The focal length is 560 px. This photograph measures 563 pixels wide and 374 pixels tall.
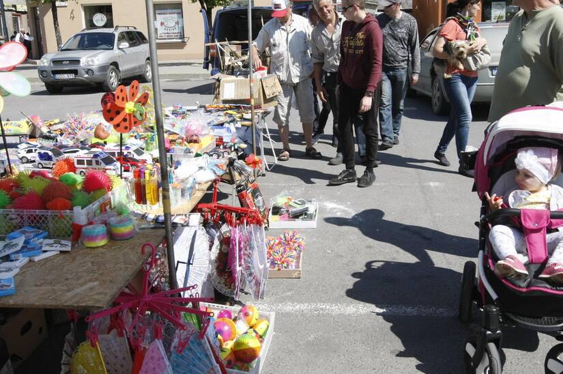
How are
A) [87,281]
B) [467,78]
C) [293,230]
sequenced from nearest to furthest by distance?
[87,281]
[293,230]
[467,78]

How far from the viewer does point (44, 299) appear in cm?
243

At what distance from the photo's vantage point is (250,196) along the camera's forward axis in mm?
4204

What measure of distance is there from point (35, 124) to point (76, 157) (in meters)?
1.62

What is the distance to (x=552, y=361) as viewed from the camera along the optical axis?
271cm

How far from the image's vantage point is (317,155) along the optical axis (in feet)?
24.3

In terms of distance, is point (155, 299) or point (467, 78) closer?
point (155, 299)

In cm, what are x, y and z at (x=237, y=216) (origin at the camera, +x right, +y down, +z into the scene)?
(-28, 19, 354)

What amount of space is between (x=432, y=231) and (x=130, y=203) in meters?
2.63

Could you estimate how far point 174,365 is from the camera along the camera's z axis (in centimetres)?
253

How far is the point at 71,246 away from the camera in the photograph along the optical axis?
2.98m

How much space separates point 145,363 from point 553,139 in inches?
97.6

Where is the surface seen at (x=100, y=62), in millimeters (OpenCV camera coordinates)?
(-4758, -3290, 14857)

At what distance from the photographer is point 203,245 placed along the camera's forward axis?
134 inches

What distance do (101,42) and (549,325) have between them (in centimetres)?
1538

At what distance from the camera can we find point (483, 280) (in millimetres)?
2847

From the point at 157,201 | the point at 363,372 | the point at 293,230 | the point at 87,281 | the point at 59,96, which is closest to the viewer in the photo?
the point at 87,281

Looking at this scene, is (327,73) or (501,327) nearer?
(501,327)

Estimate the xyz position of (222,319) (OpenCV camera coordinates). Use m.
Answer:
(-0.34, 0.75, 3.24)

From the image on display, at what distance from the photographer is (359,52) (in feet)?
18.3

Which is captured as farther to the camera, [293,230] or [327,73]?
[327,73]

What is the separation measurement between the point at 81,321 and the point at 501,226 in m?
2.54

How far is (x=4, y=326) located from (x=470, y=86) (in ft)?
17.2
